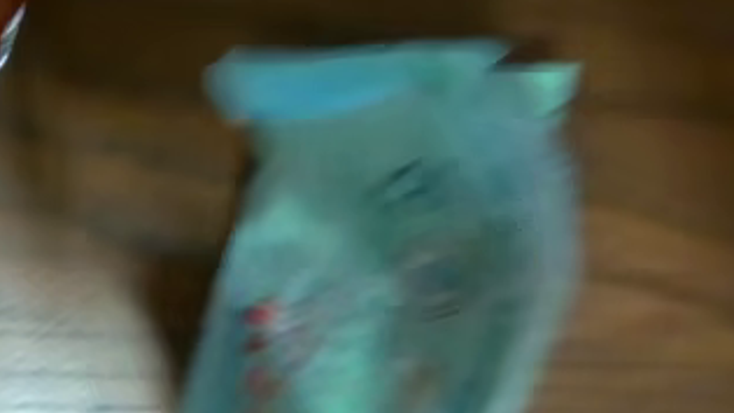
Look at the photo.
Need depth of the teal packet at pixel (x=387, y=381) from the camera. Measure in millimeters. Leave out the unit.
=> 117
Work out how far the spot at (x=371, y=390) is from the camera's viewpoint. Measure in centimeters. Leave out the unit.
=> 11.6
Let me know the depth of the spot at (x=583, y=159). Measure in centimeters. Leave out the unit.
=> 16.8
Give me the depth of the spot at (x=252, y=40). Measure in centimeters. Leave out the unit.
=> 14.1
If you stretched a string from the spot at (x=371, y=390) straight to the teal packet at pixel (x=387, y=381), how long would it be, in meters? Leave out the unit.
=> 0.003
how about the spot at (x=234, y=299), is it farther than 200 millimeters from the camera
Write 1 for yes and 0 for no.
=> 0
